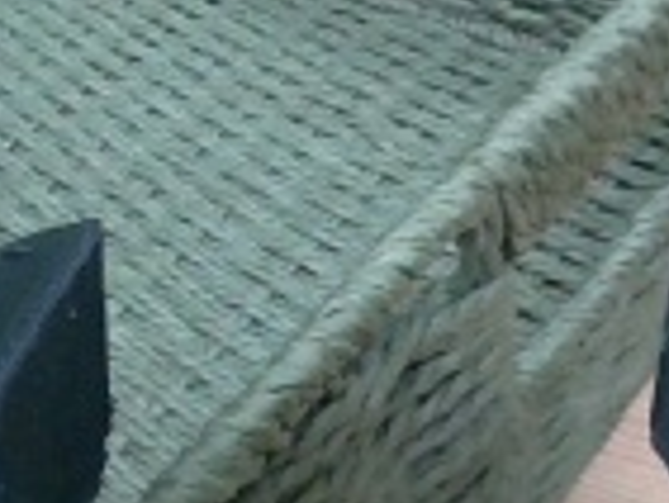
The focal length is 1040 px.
### How much distance separates the camera from the surface at 419,2?
The depth is 33.4 centimetres.

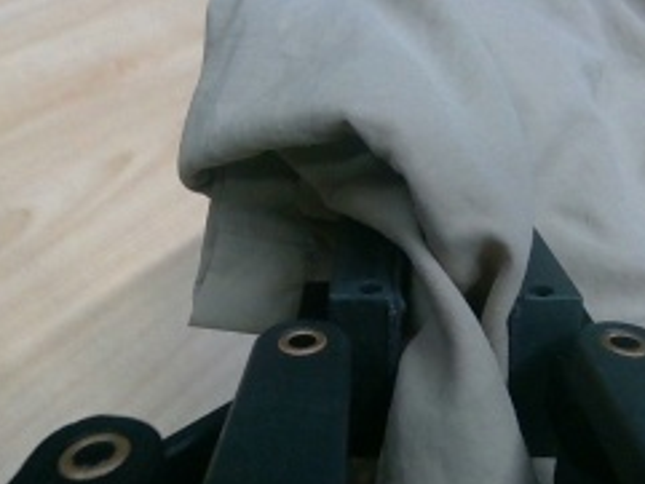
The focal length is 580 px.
### How much distance separates the camera from the surface at 440,365?
The depth is 7.6 centimetres.

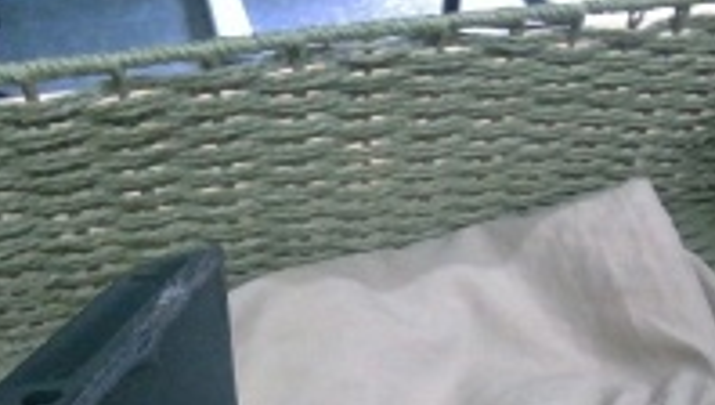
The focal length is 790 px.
### How much distance separates the camera from the surface at 568,236?
The depth is 30.7 centimetres.

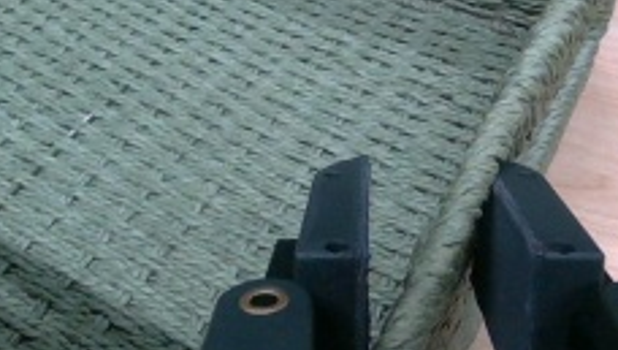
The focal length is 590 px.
### How much distance separates the camera from the surface at 231,58?
The depth is 29.3 centimetres.

